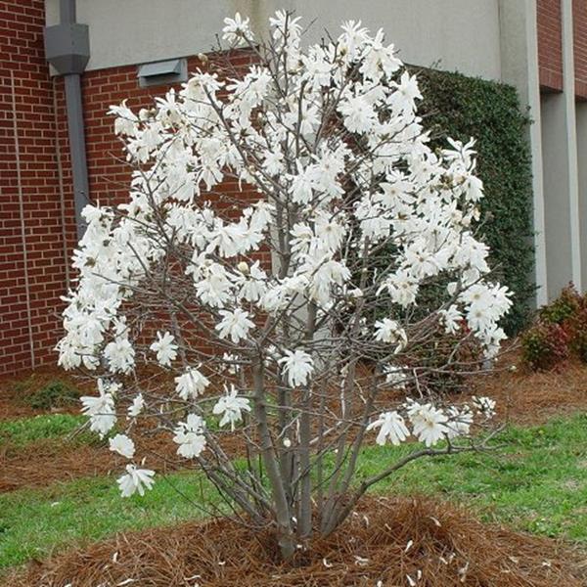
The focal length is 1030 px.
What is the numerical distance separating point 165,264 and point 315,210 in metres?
0.63

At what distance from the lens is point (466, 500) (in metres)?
5.61

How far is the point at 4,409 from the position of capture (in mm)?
8547

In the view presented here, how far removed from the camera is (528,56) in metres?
13.3

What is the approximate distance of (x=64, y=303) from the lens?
34.3ft

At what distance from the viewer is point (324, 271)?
3.42m

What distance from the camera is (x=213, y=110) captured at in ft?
13.9

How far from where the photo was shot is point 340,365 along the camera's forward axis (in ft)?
15.6

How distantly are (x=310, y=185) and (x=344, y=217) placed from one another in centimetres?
64

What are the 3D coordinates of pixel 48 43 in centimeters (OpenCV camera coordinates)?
(-238, -243, 1000)

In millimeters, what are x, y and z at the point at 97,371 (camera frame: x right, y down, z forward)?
(-1261, 500, 6613)

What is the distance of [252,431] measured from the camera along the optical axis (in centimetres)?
599

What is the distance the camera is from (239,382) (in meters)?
4.56

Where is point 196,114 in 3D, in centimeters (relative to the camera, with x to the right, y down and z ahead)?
(-40, -73, 423)

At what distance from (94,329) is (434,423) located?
1297 millimetres

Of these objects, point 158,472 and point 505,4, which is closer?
point 158,472

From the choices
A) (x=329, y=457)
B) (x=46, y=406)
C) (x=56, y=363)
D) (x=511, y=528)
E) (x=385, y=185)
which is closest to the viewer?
(x=385, y=185)

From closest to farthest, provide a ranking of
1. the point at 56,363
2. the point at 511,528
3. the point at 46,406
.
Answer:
the point at 511,528
the point at 46,406
the point at 56,363

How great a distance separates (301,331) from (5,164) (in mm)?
6352

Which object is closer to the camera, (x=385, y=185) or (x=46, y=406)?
(x=385, y=185)

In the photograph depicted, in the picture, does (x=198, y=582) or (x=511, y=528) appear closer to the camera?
(x=198, y=582)

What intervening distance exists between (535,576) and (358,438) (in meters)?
0.95

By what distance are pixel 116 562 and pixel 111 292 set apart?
119 centimetres
